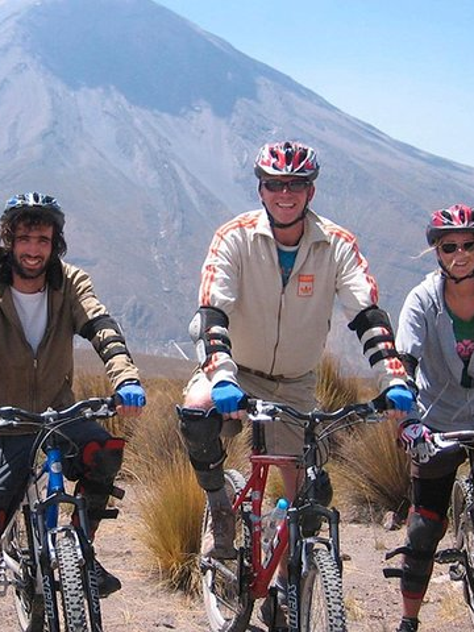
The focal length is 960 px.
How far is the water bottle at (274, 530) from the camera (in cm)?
440.2
